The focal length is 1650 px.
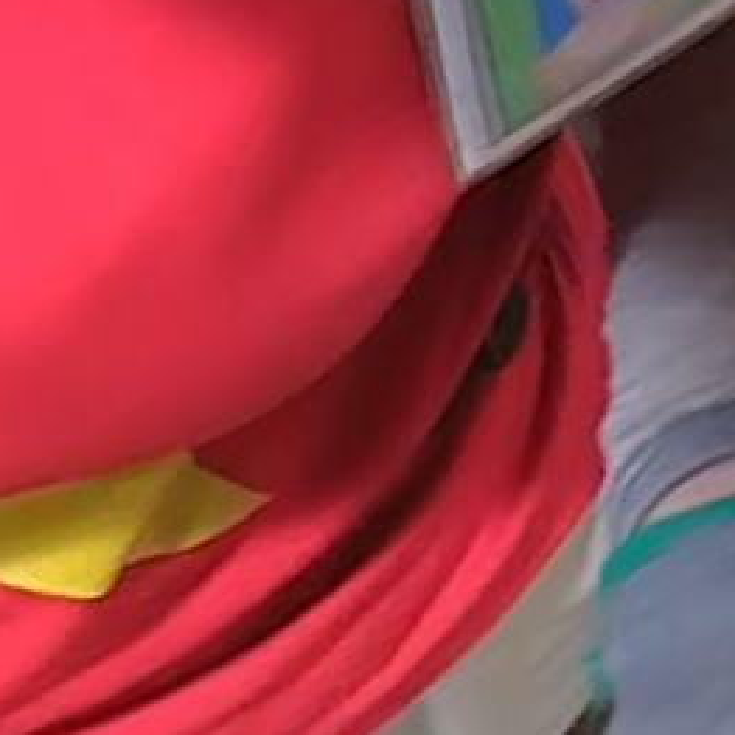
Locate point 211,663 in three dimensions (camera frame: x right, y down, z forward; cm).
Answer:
(-3.4, 6.4, 37.6)

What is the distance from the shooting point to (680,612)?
246 mm

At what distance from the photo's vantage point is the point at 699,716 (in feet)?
0.780

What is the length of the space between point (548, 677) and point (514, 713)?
0.018 m

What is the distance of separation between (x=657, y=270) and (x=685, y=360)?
21mm

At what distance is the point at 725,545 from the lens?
9.71 inches

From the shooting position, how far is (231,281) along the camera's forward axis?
231 millimetres

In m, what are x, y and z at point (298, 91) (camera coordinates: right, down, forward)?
(-0.009, -0.036, 0.214)

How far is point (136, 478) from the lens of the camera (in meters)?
0.310

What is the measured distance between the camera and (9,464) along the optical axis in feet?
0.796

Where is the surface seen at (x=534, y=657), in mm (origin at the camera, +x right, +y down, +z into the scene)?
(48, 82, 481)

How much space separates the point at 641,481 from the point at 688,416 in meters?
0.013

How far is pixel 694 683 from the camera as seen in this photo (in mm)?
240

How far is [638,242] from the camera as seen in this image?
0.305 metres

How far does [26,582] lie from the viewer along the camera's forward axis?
307 millimetres
